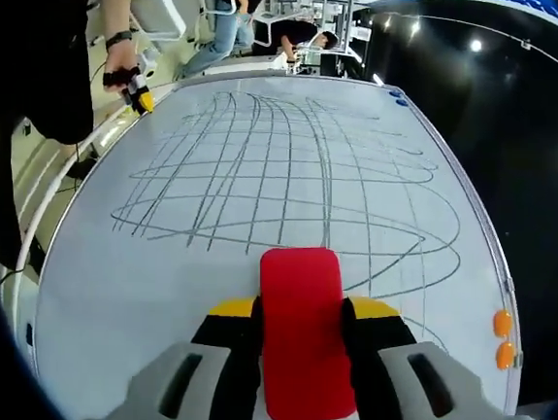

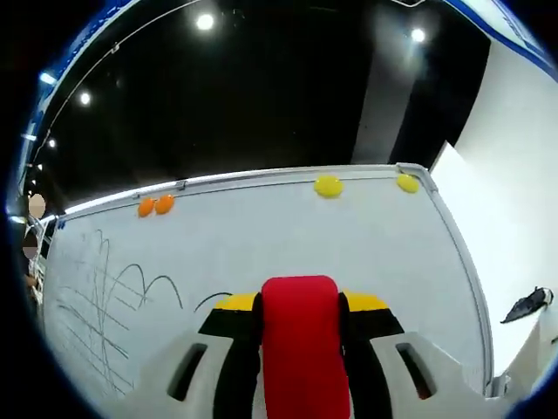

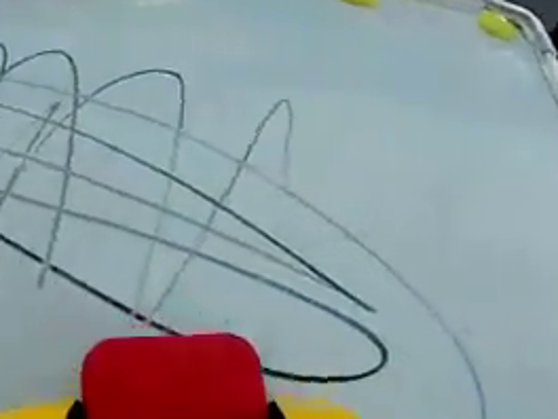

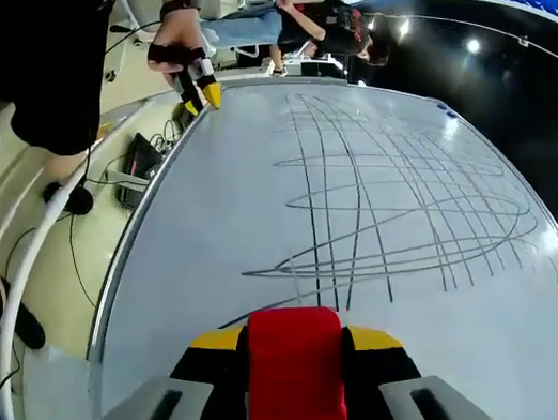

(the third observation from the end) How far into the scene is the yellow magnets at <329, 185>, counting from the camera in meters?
0.183 m.
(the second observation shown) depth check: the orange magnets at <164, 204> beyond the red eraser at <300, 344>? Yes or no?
Yes.
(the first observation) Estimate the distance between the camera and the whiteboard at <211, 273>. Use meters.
0.141 m.
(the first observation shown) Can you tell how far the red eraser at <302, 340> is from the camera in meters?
0.095 m.
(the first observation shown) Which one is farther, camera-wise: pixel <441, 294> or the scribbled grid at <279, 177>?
The scribbled grid at <279, 177>.
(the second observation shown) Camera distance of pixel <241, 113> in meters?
1.272 m.
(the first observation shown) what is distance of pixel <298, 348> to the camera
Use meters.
0.093 m.
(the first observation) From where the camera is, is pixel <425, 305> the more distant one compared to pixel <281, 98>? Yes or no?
No.
